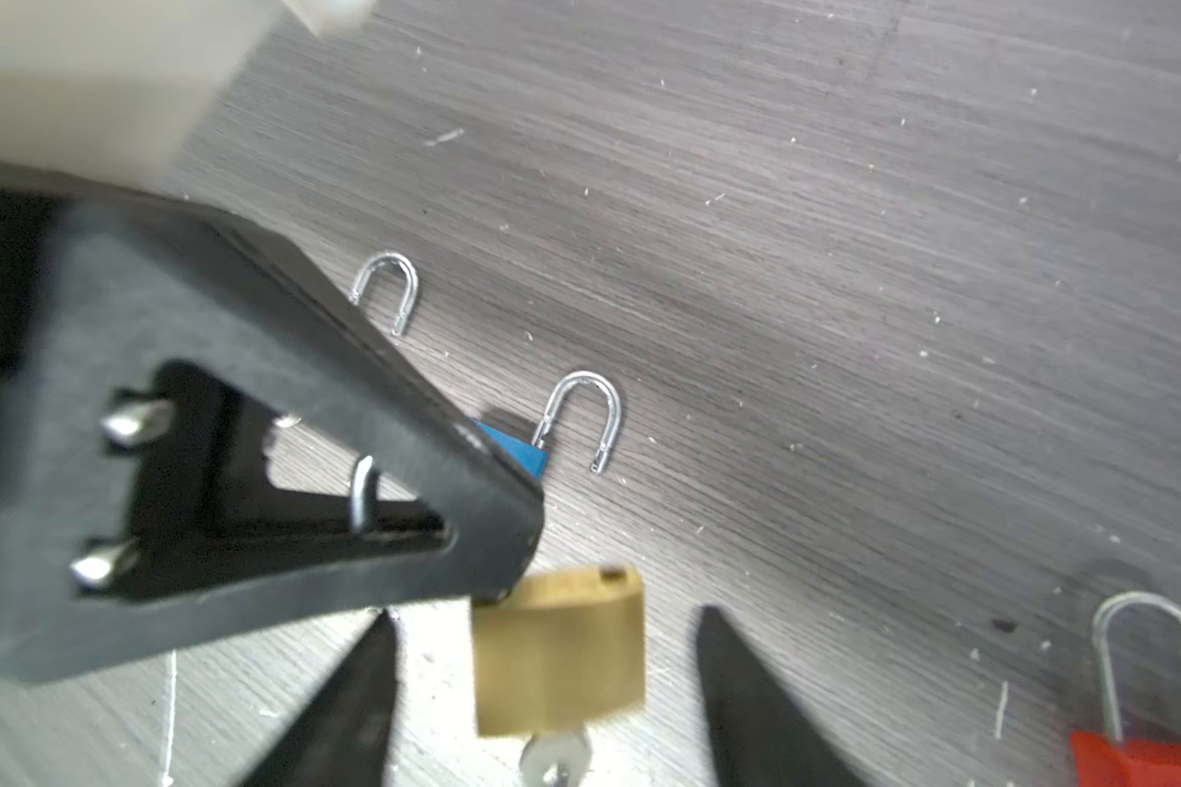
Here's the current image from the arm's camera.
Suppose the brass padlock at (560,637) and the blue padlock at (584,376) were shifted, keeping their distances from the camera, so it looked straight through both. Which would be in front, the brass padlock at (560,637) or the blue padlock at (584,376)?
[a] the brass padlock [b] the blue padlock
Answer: a
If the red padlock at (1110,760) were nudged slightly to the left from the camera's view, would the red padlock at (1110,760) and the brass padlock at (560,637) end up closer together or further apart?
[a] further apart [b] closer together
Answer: b
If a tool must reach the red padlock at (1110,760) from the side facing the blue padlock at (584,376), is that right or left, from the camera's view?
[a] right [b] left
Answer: b
